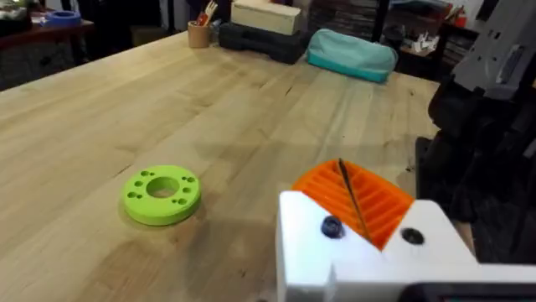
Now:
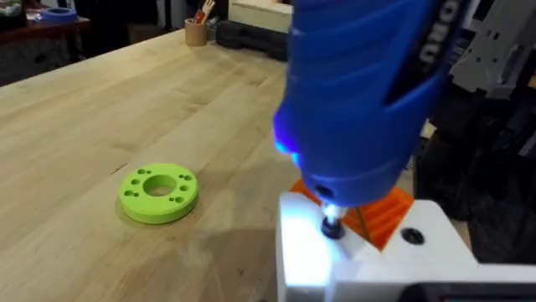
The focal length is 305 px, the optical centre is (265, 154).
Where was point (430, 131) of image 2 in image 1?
[434, 132]
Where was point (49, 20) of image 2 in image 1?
[54, 23]
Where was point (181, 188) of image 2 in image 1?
[184, 190]
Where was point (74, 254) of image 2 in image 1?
[78, 256]
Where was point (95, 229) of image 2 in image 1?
[98, 231]
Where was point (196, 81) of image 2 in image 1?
[199, 83]
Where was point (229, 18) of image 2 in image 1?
[232, 21]
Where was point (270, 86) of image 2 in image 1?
[272, 88]
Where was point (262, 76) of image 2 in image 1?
[264, 78]
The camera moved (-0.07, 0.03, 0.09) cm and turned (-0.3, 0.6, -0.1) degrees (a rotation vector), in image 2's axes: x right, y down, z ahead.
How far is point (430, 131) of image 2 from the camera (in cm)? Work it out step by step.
Match in image 1: (434, 132)
Lens distortion: small
Corrected for the turn = (434, 132) rotated by (0.3, -0.6, 0.1) degrees = (430, 131)
Parallax in x = 430 - 430 = 0 px, too small to triangulate
Estimated depth ≈ 61.3 cm
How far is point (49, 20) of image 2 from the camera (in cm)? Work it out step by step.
Match in image 1: (54, 23)
Lens distortion: small
Corrected for the turn = (54, 23) rotated by (0.3, -0.6, 0.1) degrees = (49, 20)
Parallax in x = 49 - 49 = 0 px, too small to triangulate
Estimated depth ≈ 119.2 cm
